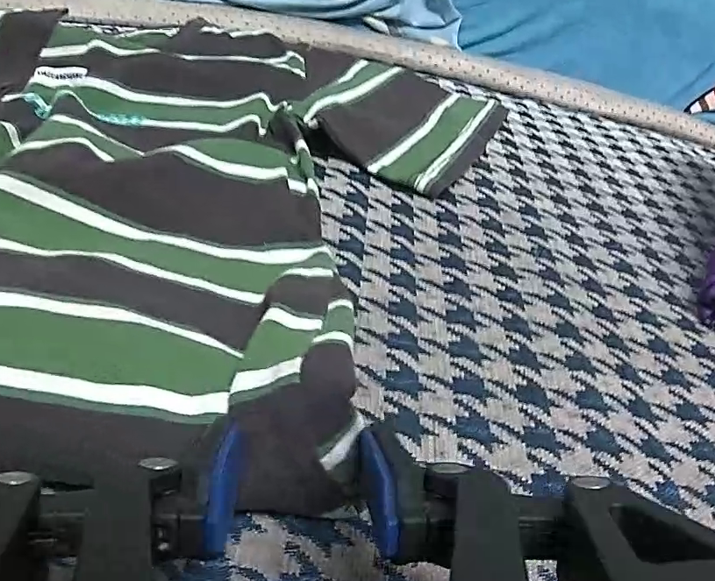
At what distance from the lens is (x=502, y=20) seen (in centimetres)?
56.1

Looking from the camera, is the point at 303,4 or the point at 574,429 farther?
the point at 303,4

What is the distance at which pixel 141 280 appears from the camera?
0.718 ft

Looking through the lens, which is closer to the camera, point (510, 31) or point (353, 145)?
point (353, 145)

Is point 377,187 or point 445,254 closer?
point 445,254

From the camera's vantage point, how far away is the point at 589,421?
233mm

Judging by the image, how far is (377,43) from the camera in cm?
53.8

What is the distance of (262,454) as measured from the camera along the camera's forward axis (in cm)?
16.7

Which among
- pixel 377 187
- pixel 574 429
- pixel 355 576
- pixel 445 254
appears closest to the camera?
pixel 355 576

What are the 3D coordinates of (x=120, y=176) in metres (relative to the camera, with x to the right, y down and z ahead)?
(-0.106, -0.051, 0.278)

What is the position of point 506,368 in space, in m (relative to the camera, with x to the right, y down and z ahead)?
(0.059, 0.031, 0.252)

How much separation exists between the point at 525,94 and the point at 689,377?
0.36 m

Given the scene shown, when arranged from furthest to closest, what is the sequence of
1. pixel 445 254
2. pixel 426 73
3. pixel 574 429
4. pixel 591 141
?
pixel 426 73
pixel 591 141
pixel 445 254
pixel 574 429

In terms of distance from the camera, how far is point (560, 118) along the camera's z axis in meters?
0.51

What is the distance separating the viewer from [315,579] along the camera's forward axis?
0.16 m

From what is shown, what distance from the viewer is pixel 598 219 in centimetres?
38.3

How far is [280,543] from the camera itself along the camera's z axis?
0.556ft

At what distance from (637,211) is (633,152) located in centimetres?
11.1

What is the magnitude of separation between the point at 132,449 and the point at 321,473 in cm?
5.1

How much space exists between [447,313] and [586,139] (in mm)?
287

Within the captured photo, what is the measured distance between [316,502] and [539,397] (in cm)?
10.8

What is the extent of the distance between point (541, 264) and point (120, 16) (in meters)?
0.42

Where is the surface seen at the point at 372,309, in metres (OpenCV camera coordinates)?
(0.006, 0.008, 0.269)
